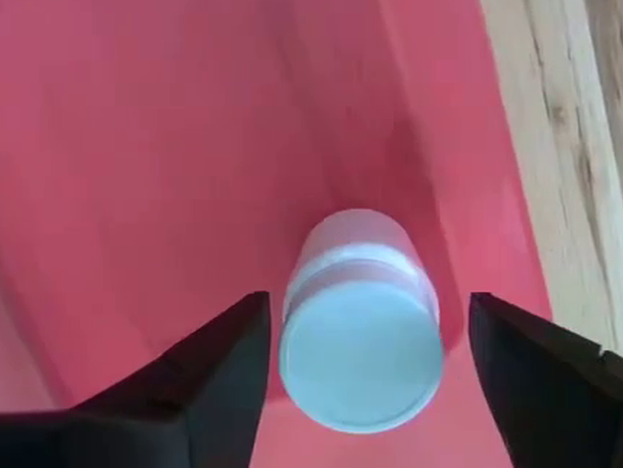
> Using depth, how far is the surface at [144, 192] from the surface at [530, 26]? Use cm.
14.2 cm.
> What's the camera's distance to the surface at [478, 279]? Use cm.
16.8 cm.
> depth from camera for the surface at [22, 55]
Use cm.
16.3 cm.
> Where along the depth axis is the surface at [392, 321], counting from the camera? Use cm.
9.7 cm.
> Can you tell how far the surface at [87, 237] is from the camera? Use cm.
17.6 cm.
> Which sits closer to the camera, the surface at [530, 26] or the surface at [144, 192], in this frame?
The surface at [530, 26].
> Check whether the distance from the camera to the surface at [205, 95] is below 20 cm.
Yes.
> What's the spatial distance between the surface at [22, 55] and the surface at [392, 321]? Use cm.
15.5 cm.
